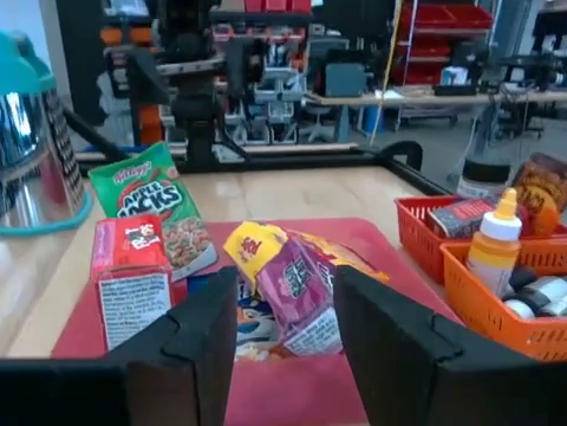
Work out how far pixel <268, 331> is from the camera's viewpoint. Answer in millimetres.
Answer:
Depth: 267 millimetres.
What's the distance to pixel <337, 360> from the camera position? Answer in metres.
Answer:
0.240 metres from the camera.
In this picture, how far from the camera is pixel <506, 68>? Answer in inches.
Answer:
It's 128.6 inches away.
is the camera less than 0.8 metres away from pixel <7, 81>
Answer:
Yes
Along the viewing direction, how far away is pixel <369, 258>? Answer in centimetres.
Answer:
The depth is 36.0 centimetres.
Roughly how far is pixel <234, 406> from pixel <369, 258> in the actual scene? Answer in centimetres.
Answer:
~19.4 centimetres
